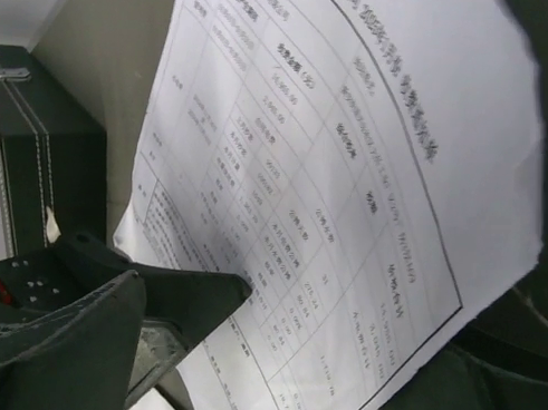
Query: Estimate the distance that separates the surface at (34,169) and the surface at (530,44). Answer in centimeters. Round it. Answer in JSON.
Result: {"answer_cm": 34}
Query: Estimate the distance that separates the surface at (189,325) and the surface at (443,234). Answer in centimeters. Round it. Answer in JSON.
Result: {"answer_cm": 14}
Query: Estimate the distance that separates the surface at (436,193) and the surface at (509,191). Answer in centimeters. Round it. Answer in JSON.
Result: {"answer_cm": 2}
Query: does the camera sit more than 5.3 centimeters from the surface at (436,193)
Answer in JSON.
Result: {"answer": true}
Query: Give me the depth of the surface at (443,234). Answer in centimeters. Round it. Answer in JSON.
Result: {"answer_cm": 12}
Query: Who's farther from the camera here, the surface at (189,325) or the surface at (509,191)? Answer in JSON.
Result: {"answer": "surface at (189,325)"}
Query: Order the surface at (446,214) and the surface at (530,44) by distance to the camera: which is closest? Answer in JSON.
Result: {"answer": "surface at (530,44)"}
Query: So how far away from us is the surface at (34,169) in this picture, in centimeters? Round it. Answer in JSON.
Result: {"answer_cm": 33}
